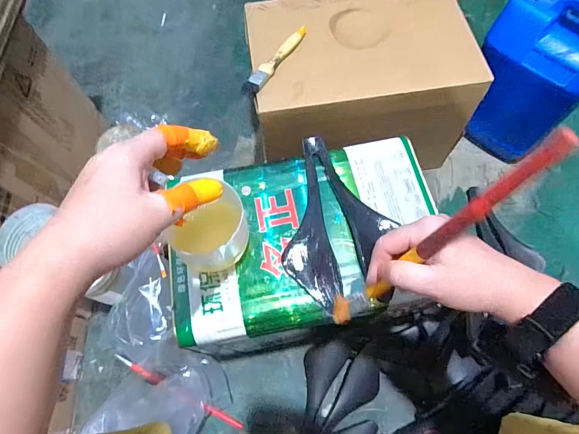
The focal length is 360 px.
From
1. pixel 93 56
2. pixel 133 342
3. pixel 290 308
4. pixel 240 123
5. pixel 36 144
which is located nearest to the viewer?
pixel 290 308

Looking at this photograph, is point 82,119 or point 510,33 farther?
point 82,119

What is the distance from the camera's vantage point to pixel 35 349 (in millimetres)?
204

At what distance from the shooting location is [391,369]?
59.4cm

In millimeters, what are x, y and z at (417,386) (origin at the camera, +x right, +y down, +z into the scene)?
(205, 271, 580)

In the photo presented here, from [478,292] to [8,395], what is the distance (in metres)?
0.300

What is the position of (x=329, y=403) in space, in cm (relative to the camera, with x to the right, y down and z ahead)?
(6.5, 30.4, 59.0)

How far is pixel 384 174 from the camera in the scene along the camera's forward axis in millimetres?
490

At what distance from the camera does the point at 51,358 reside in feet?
0.695

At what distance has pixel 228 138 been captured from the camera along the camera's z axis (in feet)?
2.656

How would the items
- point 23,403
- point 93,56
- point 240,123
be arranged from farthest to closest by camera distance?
point 93,56, point 240,123, point 23,403

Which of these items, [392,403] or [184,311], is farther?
[392,403]

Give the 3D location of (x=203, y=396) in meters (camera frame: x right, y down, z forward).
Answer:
(-0.133, 0.277, 0.559)

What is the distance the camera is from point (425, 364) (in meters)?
0.585

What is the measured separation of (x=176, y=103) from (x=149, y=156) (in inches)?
26.35

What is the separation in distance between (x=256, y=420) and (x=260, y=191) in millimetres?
383

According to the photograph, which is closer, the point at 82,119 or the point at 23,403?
the point at 23,403

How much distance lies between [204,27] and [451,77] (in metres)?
0.698

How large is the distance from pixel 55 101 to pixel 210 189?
0.508 meters

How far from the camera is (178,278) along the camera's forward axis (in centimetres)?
45.0

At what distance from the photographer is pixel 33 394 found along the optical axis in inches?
7.98

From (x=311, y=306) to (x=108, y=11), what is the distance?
1.049 meters

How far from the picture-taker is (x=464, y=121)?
604 millimetres
